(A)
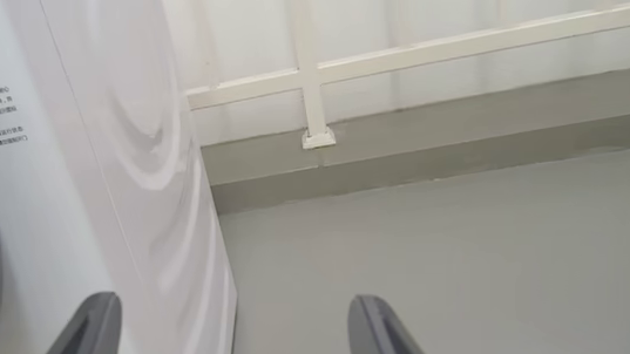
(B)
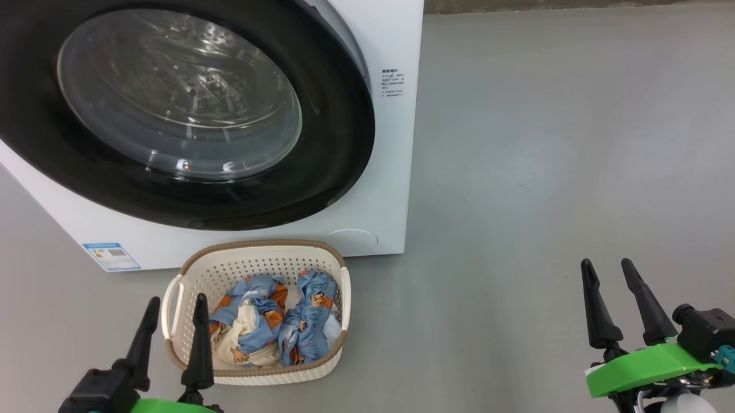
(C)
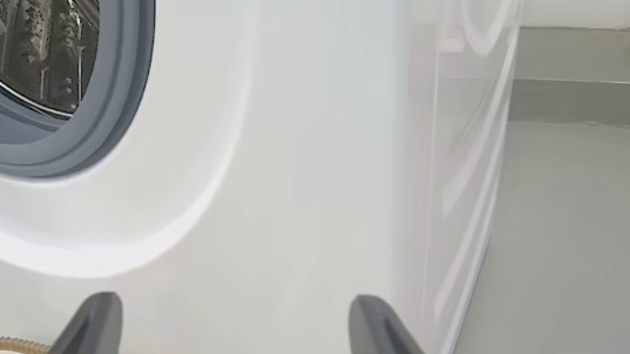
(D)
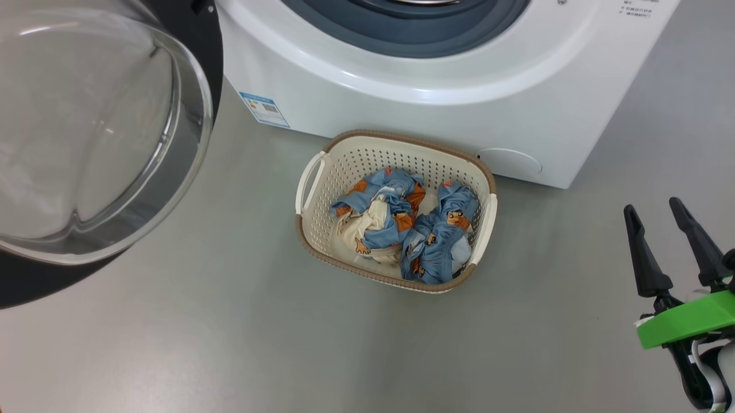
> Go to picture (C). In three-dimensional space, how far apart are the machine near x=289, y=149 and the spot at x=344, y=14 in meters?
That's roughly 0.07 m.
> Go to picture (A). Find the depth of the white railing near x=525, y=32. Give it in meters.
Around 1.29 m.
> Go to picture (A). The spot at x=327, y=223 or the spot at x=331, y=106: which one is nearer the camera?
The spot at x=327, y=223 is closer to the camera.
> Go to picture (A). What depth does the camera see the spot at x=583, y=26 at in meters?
About 1.29 m from the camera.
